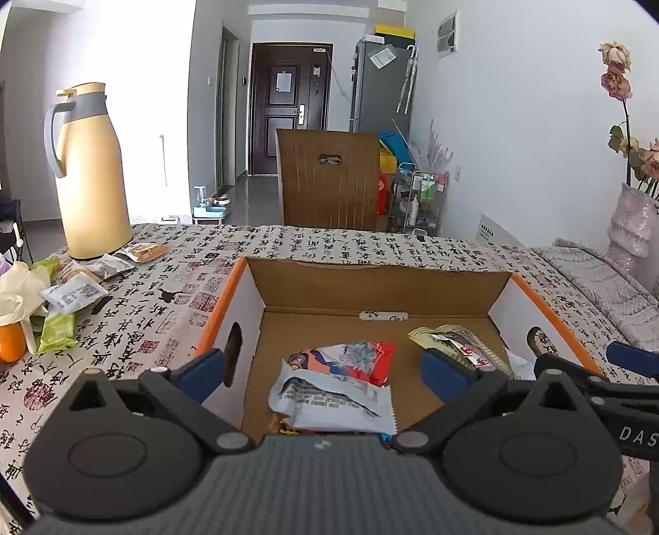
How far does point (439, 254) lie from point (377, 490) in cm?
53.6

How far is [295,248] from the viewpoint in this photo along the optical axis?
1.684ft

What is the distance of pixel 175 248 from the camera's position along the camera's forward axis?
0.49 metres

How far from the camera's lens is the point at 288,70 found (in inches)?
147.89

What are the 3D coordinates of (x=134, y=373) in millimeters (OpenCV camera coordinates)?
(-182, 94, 245)

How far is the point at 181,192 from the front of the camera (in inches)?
96.73

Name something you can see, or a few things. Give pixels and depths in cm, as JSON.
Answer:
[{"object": "tall yellow thermos jug", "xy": [93, 173], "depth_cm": 38.3}, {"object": "open orange-edged cardboard box", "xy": [247, 284], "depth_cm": 30.6}, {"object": "calligraphy-print tablecloth", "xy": [165, 296], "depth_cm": 36.1}]

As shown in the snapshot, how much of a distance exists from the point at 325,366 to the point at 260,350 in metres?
0.09

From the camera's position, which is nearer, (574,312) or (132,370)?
(132,370)

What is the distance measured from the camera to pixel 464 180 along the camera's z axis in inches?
64.52

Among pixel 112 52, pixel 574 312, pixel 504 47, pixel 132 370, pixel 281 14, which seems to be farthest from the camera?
pixel 281 14

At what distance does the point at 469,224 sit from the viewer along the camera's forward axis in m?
1.58

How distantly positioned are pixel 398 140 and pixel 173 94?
194.5 centimetres

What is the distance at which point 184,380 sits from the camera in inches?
3.84

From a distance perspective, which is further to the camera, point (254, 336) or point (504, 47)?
point (504, 47)

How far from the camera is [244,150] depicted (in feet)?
13.54

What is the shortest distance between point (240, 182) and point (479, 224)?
10.819 ft

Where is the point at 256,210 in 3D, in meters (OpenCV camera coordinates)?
(-0.681, -0.658, 3.016)
